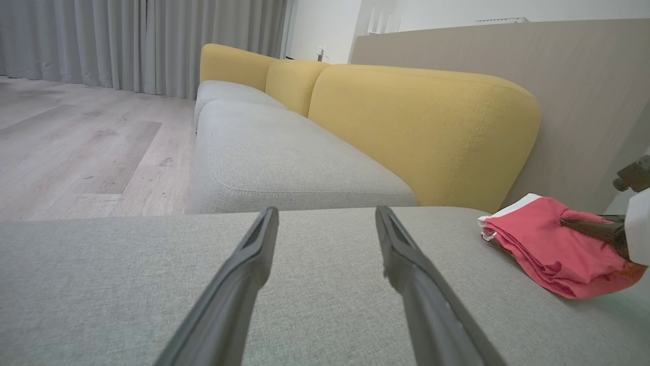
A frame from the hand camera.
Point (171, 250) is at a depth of 0.232m.
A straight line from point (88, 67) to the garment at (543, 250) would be 3.783m long.
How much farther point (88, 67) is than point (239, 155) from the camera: 1.889m.
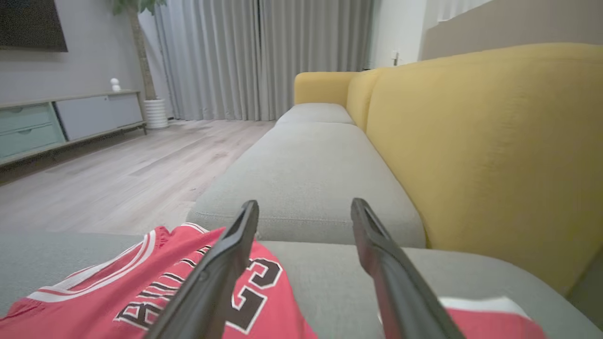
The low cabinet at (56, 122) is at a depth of 1.698m.
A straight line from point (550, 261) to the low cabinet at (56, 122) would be 2.760m long.
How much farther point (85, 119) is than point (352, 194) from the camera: 1.355m.
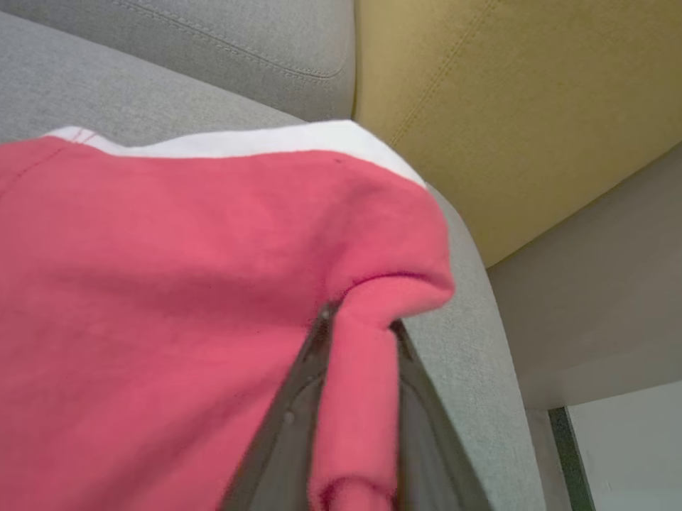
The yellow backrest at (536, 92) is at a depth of 0.321m.
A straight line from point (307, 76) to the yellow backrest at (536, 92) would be 0.231m long.
